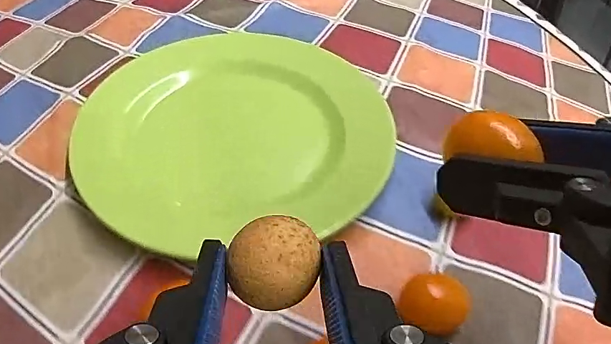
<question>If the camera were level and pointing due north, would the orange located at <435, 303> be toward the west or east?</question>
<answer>east</answer>
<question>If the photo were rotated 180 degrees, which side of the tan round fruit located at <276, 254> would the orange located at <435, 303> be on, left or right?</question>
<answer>left</answer>
